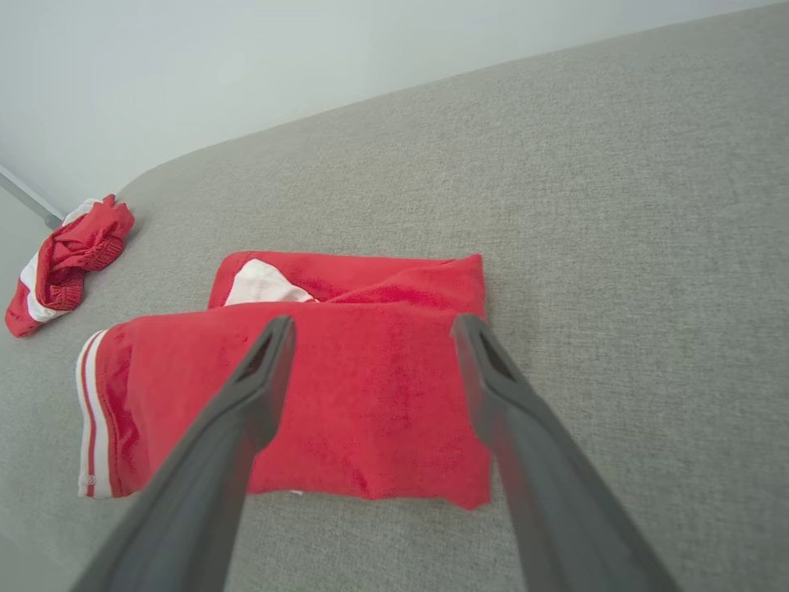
Operator: Planning a pinch grasp on the garment at pixel (x=80, y=249): how wide is it, in centimetres? No need to be exact. Spell it out.
Robot: six centimetres
Operator: What is the real-world size of the garment at pixel (x=80, y=249) at its longest, in centimetres? No need to be exact. Spell it out.
Robot: eighteen centimetres
